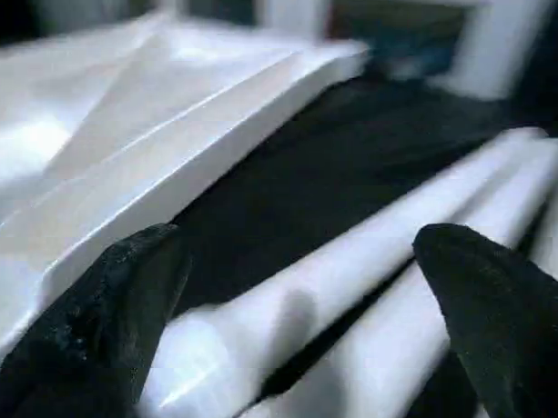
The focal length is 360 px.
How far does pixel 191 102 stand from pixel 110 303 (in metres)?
0.366

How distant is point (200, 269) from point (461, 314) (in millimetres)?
169

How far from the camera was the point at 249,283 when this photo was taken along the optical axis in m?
0.215

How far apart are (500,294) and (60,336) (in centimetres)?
7.9

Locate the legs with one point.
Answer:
[366, 262]

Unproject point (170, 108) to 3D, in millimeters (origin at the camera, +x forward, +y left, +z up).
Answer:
(379, 115, 106)

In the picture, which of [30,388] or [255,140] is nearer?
[30,388]

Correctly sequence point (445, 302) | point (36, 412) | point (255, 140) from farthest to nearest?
point (255, 140)
point (445, 302)
point (36, 412)

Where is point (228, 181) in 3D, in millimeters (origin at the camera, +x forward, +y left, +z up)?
(297, 42, 23)

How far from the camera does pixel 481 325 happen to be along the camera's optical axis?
0.246 feet

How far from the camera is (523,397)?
6.4 centimetres

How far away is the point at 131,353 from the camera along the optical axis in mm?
69

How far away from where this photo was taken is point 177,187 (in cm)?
25.2

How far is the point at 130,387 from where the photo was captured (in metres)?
0.068

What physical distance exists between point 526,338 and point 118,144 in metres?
0.323

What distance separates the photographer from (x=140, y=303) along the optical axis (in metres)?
0.072

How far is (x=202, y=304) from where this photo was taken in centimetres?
20.3
